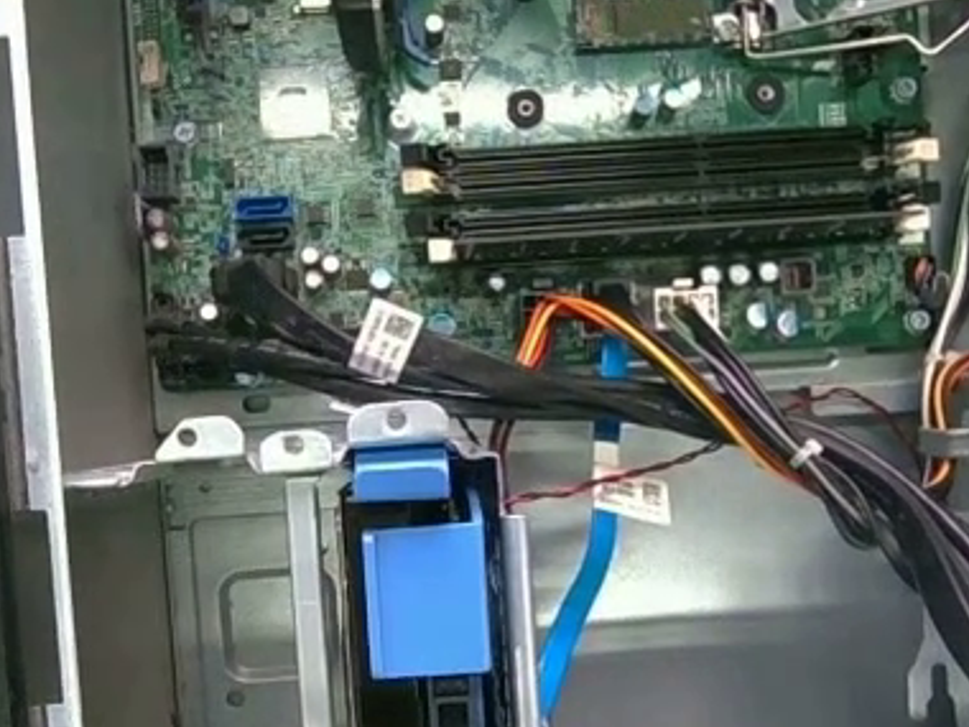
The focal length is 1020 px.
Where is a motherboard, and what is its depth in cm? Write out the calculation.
Pixel: (465, 72)
Endpoints: (136, 91), (921, 91)
Size in pixels = 921 - 136 = 785 px
Actual size ≈ 24.3 cm
Distance from the camera = focal length * actual size / size in pixels = 1020 * 24.3 / 785 = 31.6 cm
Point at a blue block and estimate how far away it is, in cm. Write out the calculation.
Pixel: (424, 570)
Endpoints: (423, 529), (431, 677)
Size in pixels = sqrt((431 - 423)^2 + (677 - 529)^2) = 148 px
Actual size ≈ 2.6 cm
Distance from the camera = focal length * actual size / size in pixels = 1020 * 2.6 / 148 = 17.9 cm
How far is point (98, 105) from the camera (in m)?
0.269
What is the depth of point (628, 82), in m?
0.313
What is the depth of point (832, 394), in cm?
32.0
